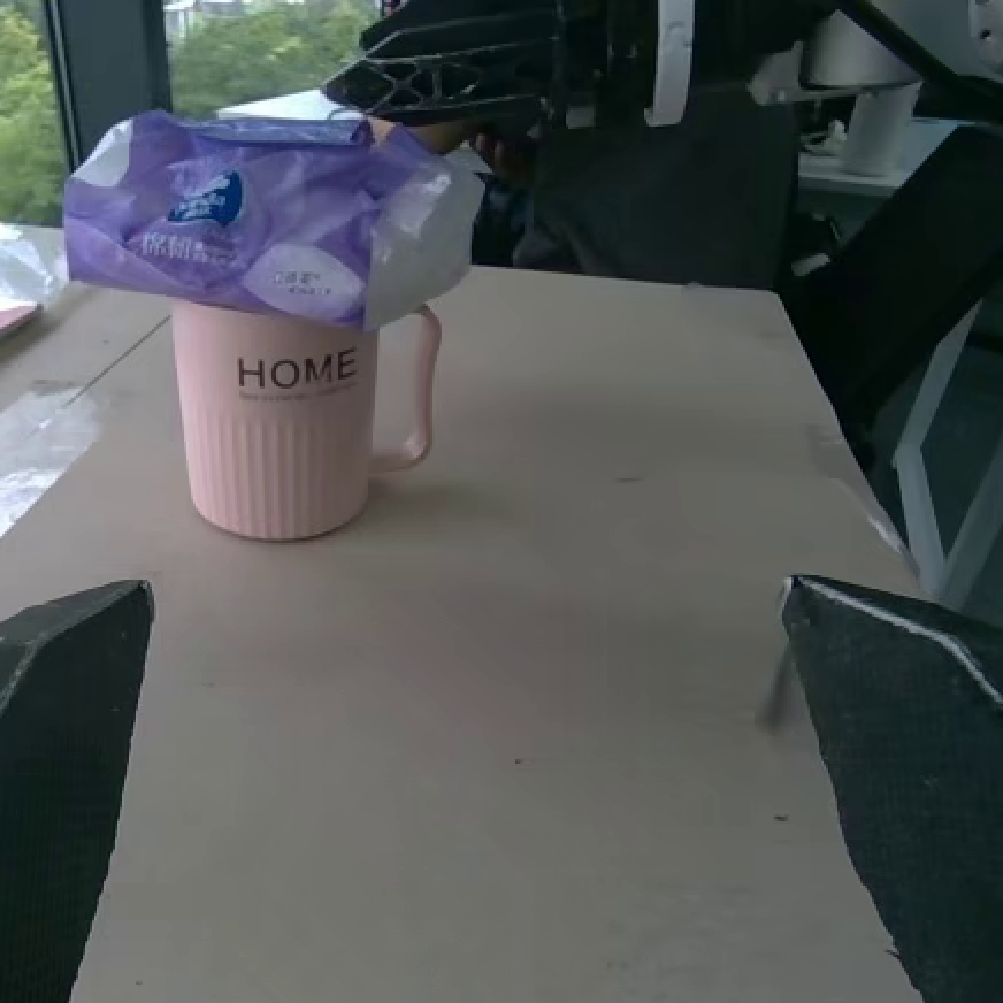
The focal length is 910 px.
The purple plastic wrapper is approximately 2.5 in in width.
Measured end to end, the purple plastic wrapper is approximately 5.3 in.
